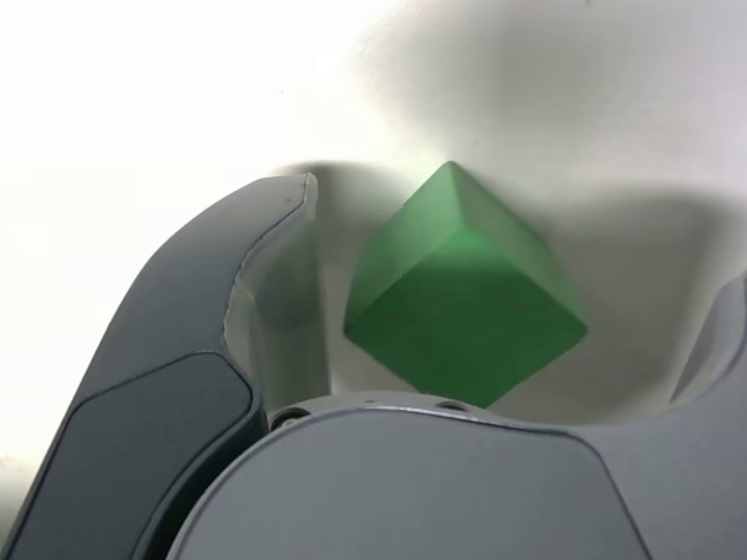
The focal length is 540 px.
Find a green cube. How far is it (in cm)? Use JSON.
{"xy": [465, 291], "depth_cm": 11.1}
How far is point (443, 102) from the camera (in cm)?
13.8
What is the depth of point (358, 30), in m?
0.13
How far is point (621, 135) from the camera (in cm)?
13.4
